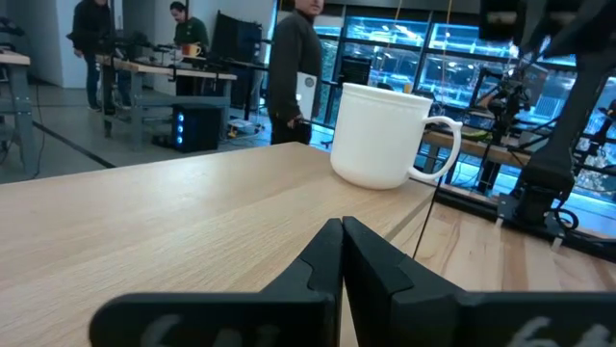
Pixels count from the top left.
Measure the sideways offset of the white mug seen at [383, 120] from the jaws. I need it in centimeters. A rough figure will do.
5cm to the right.
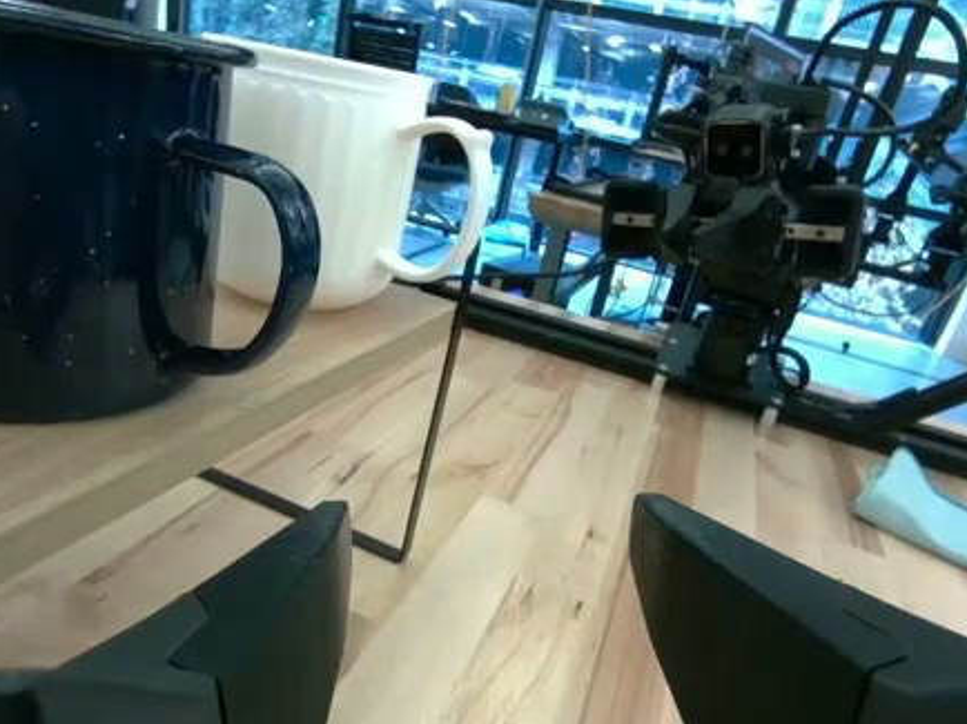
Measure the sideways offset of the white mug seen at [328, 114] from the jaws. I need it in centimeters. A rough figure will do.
4cm to the left.
